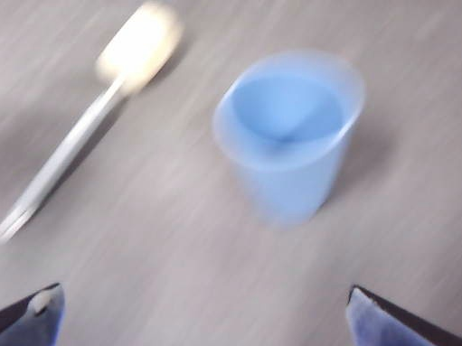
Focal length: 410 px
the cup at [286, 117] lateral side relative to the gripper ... Right.
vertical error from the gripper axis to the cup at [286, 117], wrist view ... Up 3.1 cm.
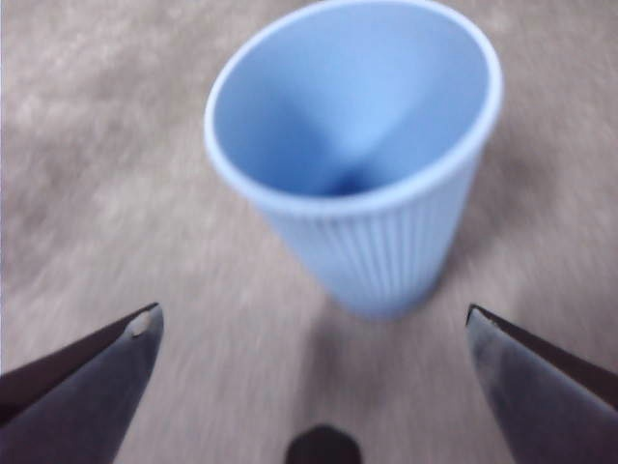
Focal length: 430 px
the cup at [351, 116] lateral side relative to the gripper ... Right.
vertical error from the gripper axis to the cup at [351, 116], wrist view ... Up 5.2 cm.
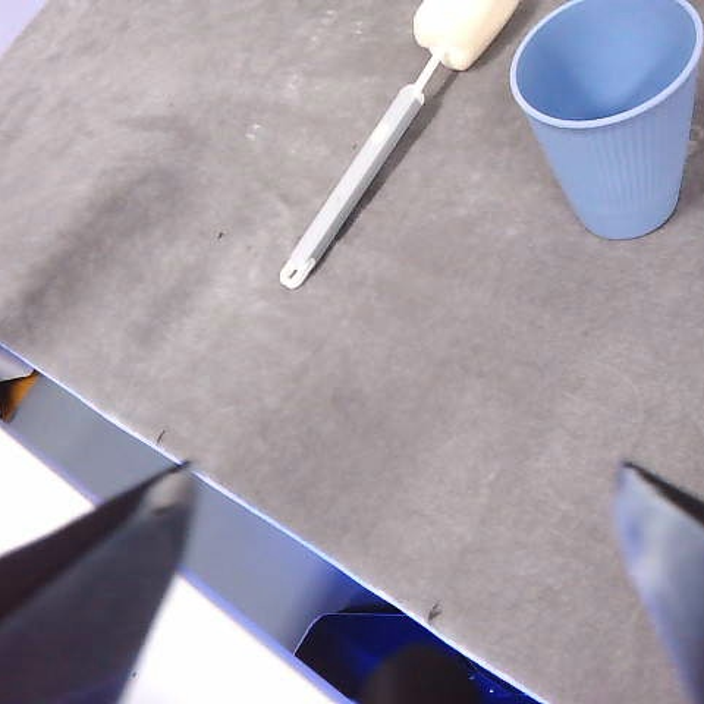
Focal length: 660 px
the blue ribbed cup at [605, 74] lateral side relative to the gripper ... Right.
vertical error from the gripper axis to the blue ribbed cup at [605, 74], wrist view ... Up 8.1 cm.
